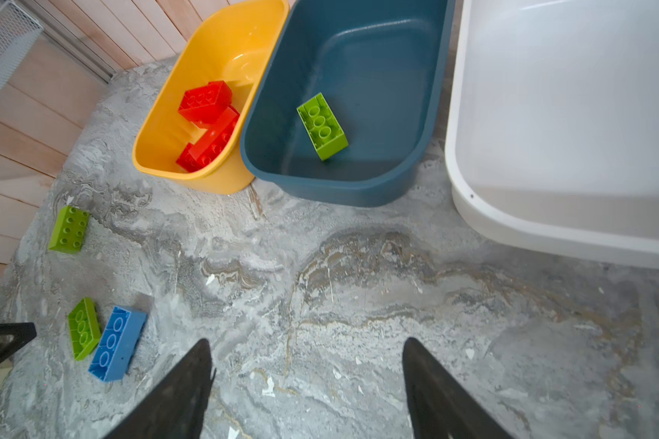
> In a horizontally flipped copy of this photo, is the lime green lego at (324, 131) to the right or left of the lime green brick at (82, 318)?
Left.
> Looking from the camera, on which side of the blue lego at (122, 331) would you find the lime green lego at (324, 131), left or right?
Right.
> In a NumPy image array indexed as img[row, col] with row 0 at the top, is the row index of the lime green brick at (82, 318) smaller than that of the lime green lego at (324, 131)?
No.
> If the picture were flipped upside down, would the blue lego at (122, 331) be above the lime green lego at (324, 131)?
Yes.
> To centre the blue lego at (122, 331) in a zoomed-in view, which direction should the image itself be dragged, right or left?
Right.
